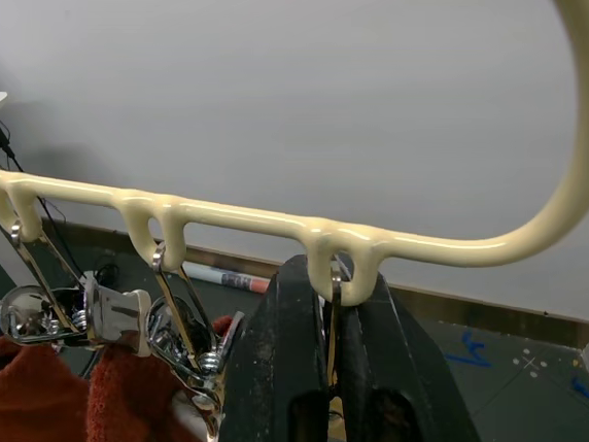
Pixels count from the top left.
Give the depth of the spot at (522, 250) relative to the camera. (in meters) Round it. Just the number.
0.07

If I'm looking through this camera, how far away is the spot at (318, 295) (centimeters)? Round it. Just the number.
8

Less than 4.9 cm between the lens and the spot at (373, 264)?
nope

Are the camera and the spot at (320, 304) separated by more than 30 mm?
yep

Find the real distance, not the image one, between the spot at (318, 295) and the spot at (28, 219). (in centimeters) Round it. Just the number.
8

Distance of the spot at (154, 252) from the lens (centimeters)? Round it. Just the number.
9

